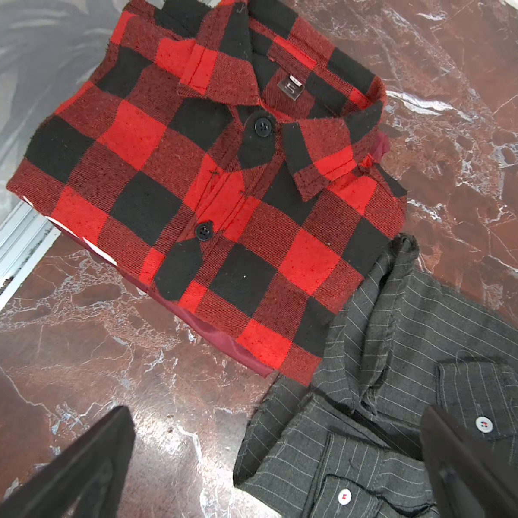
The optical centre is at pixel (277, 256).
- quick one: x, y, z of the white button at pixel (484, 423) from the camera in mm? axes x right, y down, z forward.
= (178, 133, 249)
